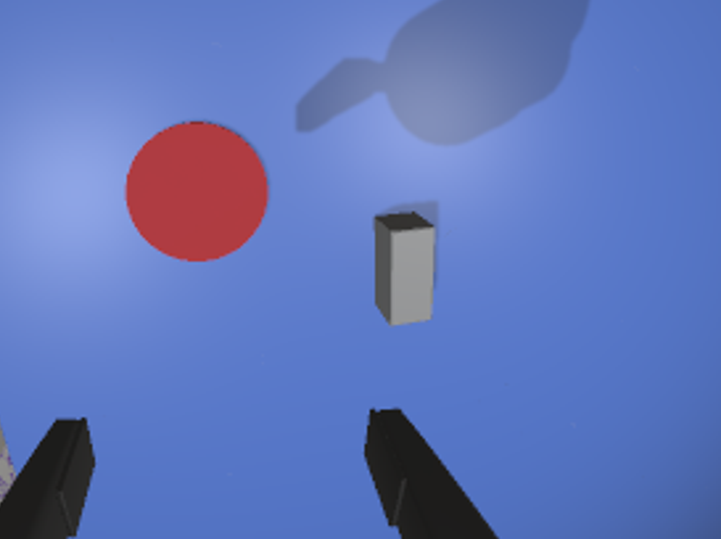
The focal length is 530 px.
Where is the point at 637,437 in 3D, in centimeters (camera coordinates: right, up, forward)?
(33.9, -20.3, 56.0)

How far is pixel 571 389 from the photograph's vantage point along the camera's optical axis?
490mm

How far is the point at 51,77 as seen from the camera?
278mm

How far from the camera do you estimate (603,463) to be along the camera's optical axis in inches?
21.95

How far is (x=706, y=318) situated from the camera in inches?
20.61

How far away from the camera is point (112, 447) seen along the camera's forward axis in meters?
0.386

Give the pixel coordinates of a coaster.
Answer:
[196, 191]

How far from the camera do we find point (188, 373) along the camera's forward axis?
0.378 meters

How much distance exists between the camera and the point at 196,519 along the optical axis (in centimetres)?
43.6

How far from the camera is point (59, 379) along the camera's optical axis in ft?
1.158

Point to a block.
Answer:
[405, 268]

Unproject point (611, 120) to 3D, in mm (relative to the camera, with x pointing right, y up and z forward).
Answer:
(214, 115, 398)
